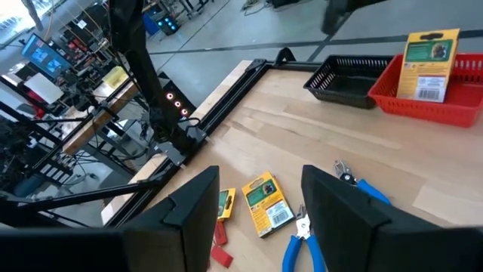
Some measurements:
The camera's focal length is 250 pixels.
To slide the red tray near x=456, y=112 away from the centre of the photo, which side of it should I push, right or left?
left

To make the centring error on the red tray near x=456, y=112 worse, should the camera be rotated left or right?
left

